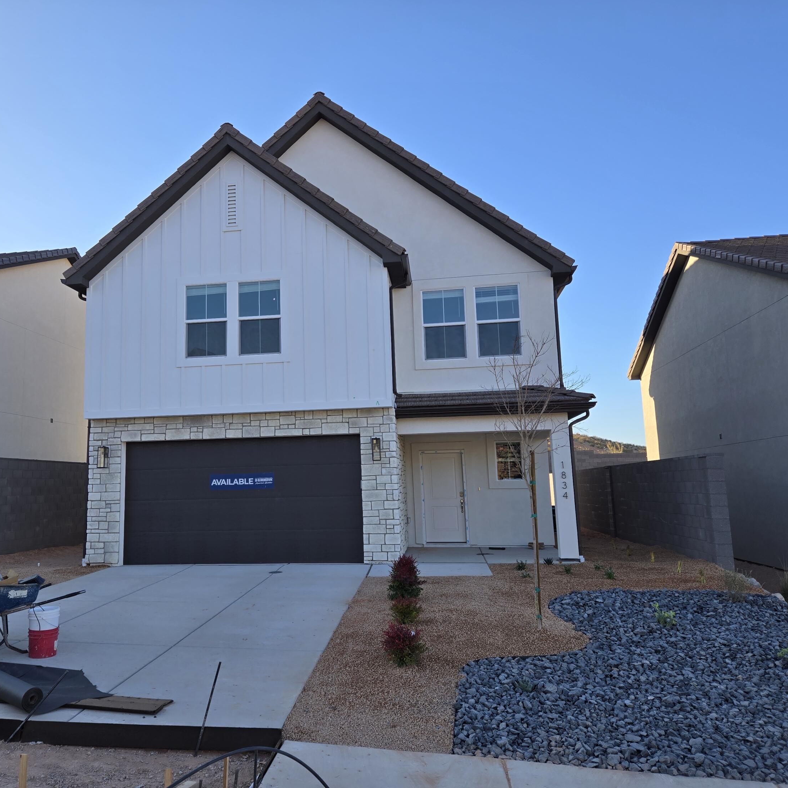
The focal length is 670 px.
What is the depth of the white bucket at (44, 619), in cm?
659.0
